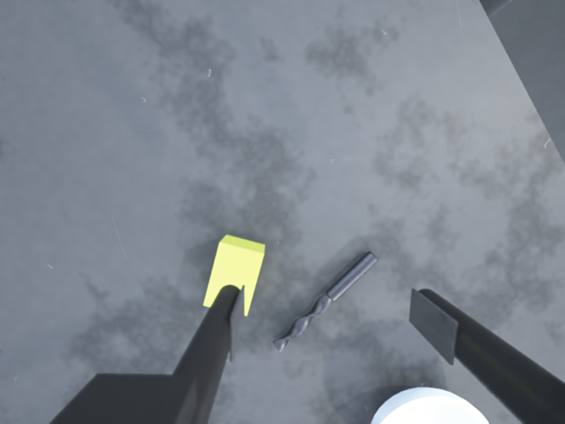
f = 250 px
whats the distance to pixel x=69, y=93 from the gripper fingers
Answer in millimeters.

~191 mm

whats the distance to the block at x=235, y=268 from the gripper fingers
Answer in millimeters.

~56 mm

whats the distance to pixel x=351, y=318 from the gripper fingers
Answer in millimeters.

~69 mm

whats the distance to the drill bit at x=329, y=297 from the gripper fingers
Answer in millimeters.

~50 mm

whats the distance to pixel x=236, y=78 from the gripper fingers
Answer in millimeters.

~138 mm

